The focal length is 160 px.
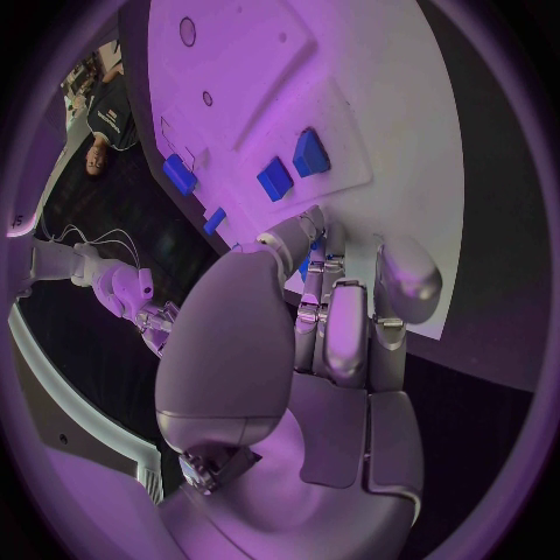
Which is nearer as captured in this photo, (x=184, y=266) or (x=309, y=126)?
(x=309, y=126)

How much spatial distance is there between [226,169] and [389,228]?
17.5cm

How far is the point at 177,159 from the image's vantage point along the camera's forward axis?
0.662 ft

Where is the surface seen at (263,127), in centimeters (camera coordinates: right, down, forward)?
(-1.4, -9.0, 9.6)

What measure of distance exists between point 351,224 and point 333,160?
0.047 meters

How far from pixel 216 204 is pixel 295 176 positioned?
0.593 feet

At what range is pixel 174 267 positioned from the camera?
120.9 cm

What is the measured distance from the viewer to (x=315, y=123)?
0.071 meters

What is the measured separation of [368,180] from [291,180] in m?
0.057

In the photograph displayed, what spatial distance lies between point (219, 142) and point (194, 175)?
12.7 centimetres

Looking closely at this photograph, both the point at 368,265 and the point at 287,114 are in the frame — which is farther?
the point at 368,265

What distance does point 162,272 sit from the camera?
1165 millimetres

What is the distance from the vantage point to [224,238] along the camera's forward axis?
1.069ft

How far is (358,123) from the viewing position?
0.061 metres

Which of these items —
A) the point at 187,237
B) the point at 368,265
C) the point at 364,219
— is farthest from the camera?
the point at 187,237

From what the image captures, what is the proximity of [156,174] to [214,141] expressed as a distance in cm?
49.8

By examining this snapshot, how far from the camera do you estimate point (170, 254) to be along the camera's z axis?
1169 mm

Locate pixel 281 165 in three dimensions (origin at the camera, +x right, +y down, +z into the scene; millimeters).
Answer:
(-1, -68, 105)

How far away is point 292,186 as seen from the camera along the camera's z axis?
115mm

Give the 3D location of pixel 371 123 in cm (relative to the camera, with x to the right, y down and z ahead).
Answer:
(4.5, -6.3, 5.7)

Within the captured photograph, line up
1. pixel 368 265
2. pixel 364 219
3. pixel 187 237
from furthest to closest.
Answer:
1. pixel 187 237
2. pixel 368 265
3. pixel 364 219

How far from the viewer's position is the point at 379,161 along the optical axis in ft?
0.226
